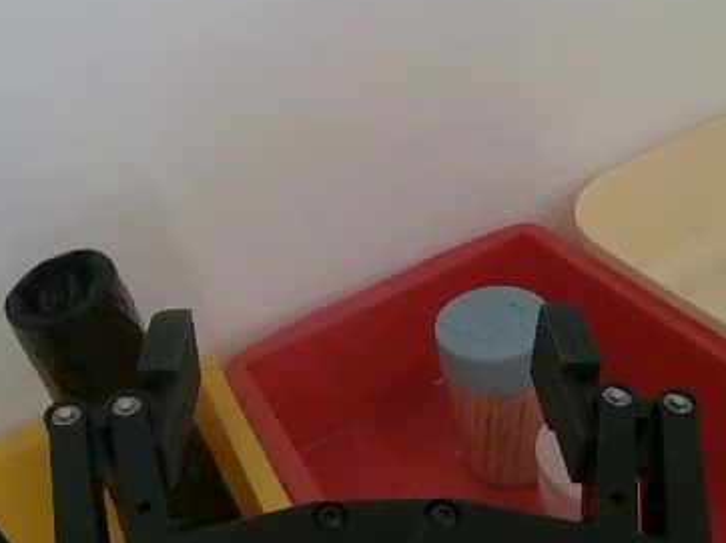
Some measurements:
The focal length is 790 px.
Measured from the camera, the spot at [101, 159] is 33.2 centimeters away.
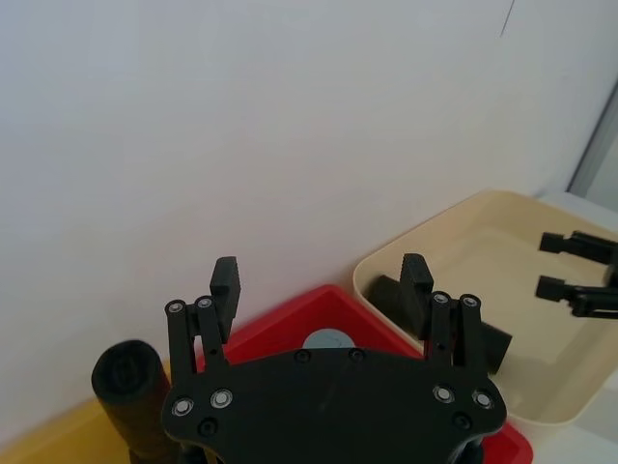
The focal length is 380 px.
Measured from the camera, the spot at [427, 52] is 37.5 centimeters away.
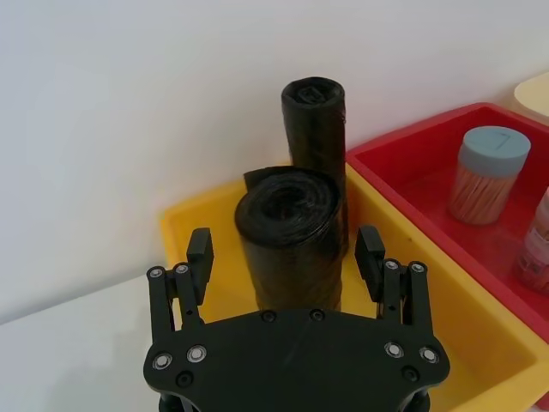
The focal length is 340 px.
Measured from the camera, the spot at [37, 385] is 25.8 centimeters away.
